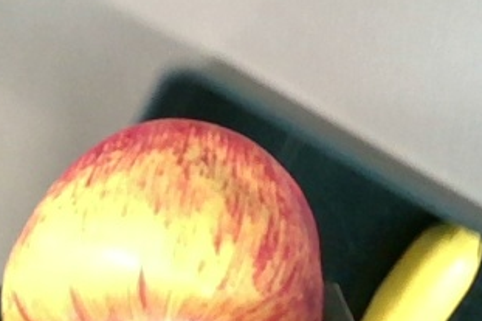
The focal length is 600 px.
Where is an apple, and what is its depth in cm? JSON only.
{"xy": [161, 286], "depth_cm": 10.9}
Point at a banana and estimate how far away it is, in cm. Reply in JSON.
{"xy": [420, 293], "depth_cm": 34.1}
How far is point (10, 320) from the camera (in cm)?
12.3
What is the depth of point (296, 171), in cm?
37.7
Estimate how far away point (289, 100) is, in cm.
36.9
